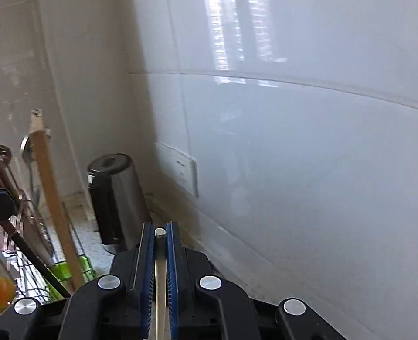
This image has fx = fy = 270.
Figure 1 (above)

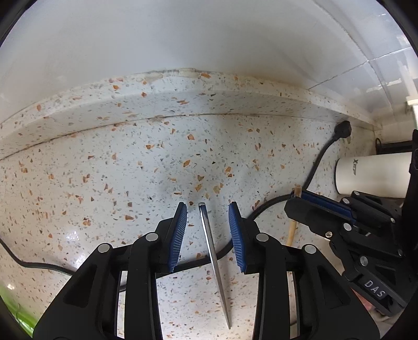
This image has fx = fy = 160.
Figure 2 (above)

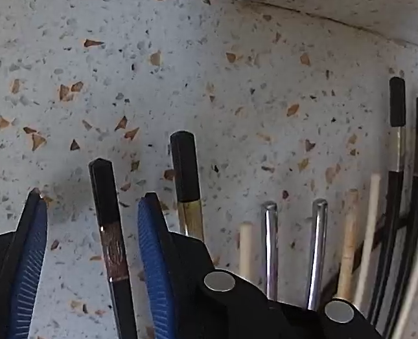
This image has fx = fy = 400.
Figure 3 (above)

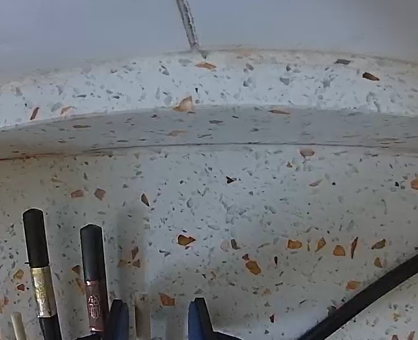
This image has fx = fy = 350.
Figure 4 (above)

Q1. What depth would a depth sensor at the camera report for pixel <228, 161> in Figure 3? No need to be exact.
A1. 154 mm.

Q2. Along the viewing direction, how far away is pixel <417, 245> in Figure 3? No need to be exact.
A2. 209 mm.

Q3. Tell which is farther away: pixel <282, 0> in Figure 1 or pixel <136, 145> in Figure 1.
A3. Pixel <136, 145> in Figure 1.

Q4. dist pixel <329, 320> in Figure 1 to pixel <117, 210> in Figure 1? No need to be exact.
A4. 512 mm.

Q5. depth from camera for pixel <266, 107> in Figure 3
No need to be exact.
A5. 159 mm.

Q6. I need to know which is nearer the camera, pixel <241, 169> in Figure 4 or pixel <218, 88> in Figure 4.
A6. Pixel <218, 88> in Figure 4.

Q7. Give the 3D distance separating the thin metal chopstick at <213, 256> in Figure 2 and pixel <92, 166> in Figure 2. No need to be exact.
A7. 137 mm.

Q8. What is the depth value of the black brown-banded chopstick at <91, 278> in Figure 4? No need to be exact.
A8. 115 mm.

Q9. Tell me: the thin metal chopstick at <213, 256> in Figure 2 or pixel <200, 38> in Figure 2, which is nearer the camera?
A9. Pixel <200, 38> in Figure 2.

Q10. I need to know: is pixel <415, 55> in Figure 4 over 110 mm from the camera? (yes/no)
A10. No.

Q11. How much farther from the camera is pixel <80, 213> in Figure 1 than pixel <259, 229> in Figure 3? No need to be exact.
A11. 659 mm.

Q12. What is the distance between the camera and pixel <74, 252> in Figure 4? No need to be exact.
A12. 132 mm.

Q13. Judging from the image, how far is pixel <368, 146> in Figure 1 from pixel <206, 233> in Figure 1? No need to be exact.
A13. 439 mm.

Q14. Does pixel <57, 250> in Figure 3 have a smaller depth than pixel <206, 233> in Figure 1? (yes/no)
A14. Yes.

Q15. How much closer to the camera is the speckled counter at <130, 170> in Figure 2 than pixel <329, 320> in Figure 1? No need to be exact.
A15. 243 mm.

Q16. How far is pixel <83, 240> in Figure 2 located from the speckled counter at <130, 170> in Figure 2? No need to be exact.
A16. 83 mm.

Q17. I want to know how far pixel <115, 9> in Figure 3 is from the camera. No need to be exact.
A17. 130 mm.

